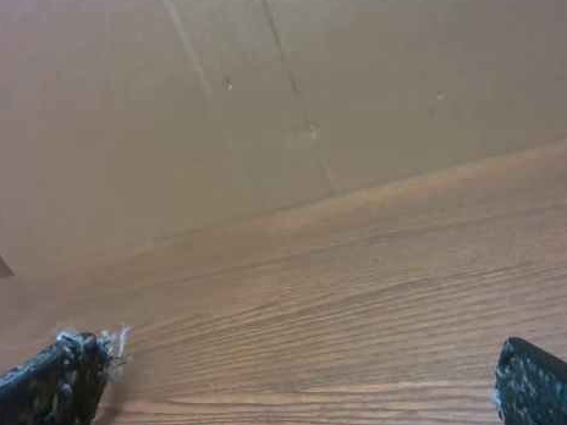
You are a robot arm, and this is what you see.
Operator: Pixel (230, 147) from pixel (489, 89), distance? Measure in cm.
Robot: ~40.0 cm
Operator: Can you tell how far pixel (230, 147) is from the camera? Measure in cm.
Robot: ~66.7 cm
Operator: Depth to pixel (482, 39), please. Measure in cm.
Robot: ~49.4 cm
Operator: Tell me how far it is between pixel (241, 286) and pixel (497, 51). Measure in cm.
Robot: ~45.2 cm
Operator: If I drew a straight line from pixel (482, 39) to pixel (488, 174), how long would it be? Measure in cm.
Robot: ~17.5 cm
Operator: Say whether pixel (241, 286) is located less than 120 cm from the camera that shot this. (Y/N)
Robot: Y
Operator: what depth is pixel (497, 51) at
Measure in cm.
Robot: ~49.6 cm
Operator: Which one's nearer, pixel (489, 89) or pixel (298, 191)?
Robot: Pixel (489, 89)
